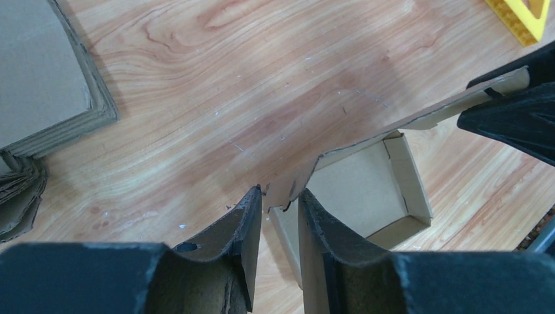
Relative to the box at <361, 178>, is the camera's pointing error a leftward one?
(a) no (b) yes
(b)

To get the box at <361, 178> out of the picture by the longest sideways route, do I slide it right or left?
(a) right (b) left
(b)

